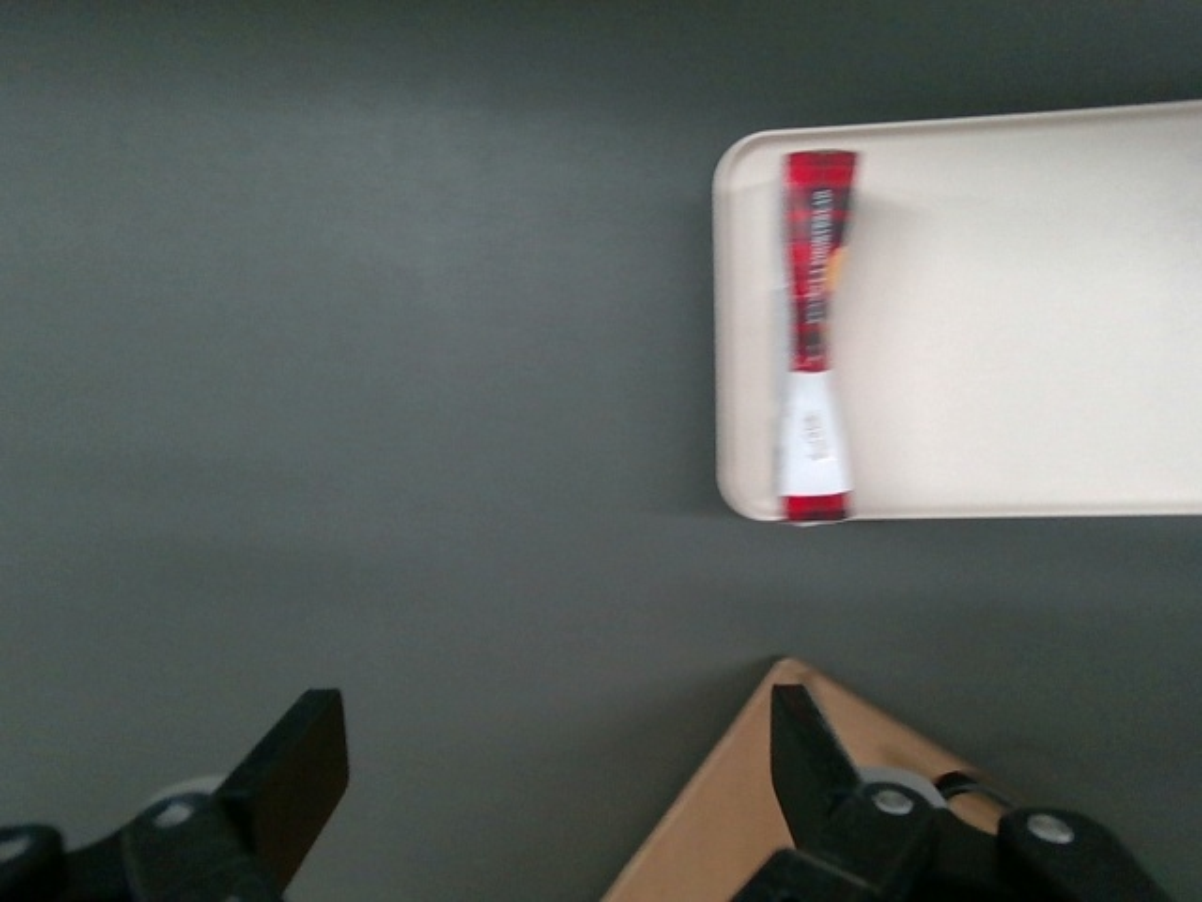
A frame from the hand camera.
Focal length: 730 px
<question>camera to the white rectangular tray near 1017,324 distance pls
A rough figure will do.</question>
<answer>487 millimeters.</answer>
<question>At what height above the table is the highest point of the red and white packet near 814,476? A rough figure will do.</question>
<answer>109 millimeters.</answer>
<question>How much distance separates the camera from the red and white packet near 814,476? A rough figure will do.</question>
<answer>417 millimeters.</answer>
